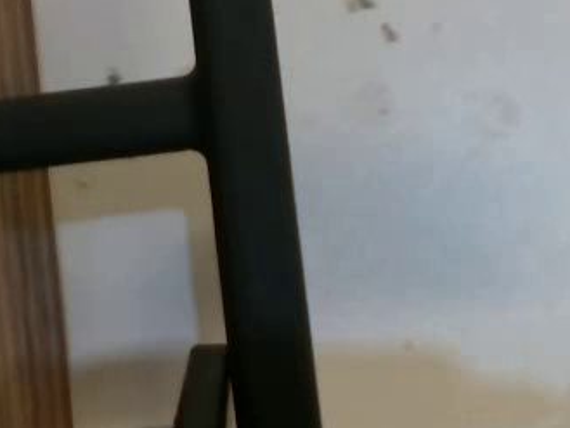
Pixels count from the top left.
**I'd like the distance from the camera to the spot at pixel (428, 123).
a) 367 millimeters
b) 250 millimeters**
b)

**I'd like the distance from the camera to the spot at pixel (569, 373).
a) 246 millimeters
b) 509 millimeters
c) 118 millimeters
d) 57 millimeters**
a)

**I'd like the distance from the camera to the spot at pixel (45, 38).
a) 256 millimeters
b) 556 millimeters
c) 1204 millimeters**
a)

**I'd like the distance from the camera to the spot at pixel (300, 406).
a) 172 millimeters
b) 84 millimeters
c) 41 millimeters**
a)

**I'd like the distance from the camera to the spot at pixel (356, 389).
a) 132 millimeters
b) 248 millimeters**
b)

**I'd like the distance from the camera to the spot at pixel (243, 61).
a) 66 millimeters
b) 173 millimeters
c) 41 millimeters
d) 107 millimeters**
b)

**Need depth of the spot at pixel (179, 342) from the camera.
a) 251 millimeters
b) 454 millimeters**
a)

